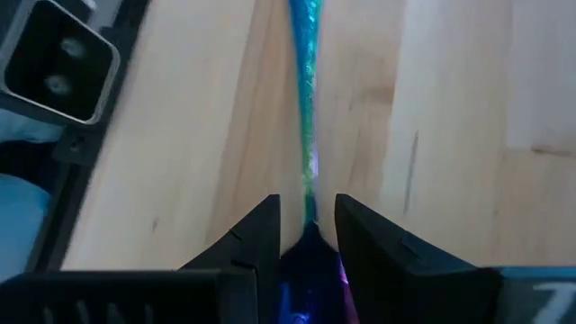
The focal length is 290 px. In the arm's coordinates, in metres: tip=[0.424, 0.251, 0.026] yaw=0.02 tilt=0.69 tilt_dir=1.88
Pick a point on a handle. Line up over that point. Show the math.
Handle: at (305, 82)
Going straight down, the gripper lands at: (320, 216)
Offset right in the image: about -0.005 m
Offset up in the image: about 0.063 m
Image right, in the arm's axes = (cos(yaw), sin(yaw)) = (cos(0.02), sin(0.02)) = (1.000, 0.020)
Image up, in the arm's axes = (-sin(yaw), cos(yaw)) = (-0.020, 1.000)
Move = offset right * image right + offset up * image up = -0.005 * (1.000, 0.020) + 0.063 * (-0.020, 1.000) = (-0.006, 0.063) m
Goal = tip + move = (0.424, 0.251) + (-0.006, 0.063) = (0.418, 0.314) m
Distance to move = sqrt((-0.006)^2 + 0.063^2) = 0.063 m
Already lined up (within 0.02 m)? 0.063 >= 0.02, so no
